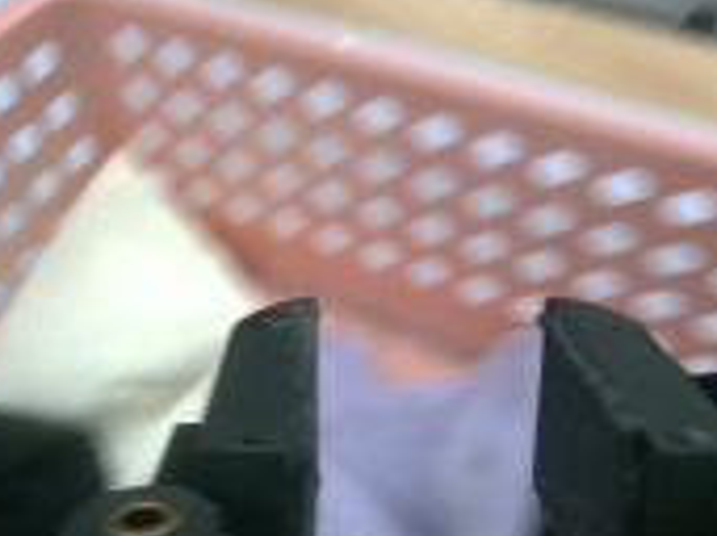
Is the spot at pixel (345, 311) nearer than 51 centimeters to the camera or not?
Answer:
Yes.
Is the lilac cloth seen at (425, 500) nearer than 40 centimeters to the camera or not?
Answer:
Yes.
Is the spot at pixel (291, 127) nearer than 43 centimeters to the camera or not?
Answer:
Yes.
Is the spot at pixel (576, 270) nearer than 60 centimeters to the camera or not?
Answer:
Yes.
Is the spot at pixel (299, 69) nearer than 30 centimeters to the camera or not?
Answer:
Yes.
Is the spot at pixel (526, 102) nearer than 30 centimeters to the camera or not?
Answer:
Yes.
